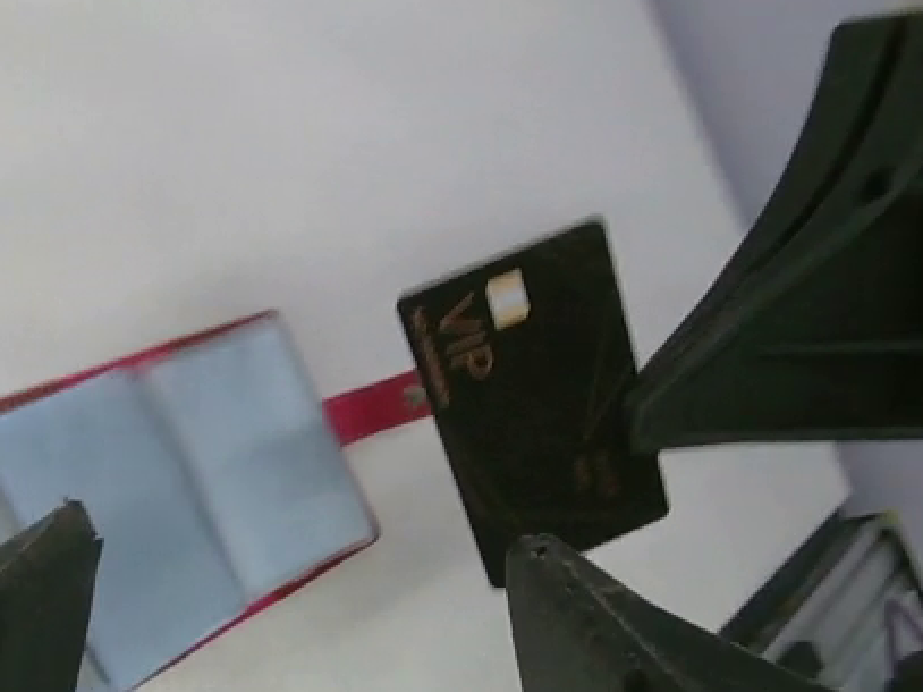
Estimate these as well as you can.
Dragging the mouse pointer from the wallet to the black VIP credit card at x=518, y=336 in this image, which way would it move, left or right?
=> Right.
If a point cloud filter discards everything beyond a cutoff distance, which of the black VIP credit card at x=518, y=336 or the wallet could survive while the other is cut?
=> The black VIP credit card.
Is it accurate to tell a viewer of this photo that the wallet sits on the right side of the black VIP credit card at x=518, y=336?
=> No.
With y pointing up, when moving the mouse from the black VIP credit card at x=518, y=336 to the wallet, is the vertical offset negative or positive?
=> Negative.
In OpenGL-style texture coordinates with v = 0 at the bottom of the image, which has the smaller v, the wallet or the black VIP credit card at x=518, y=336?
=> The wallet.
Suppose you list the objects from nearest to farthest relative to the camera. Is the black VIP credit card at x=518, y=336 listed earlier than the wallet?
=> Yes.
